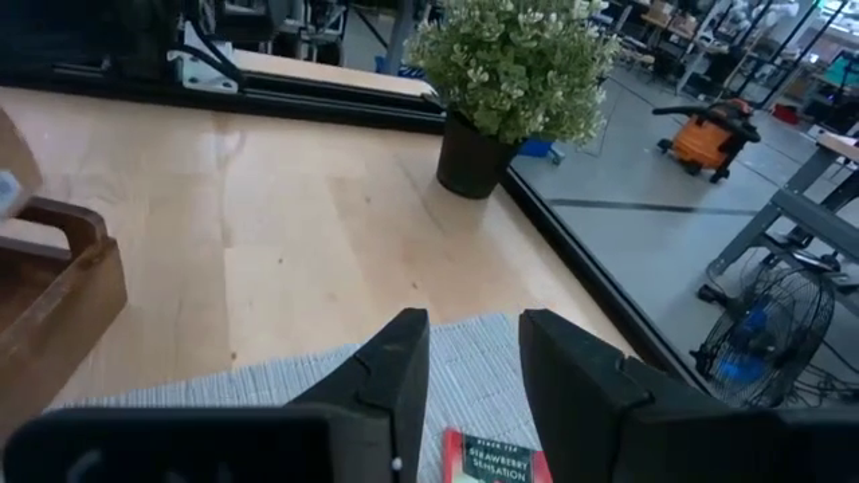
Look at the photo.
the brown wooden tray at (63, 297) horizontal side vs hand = left
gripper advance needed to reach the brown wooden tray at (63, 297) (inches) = 3
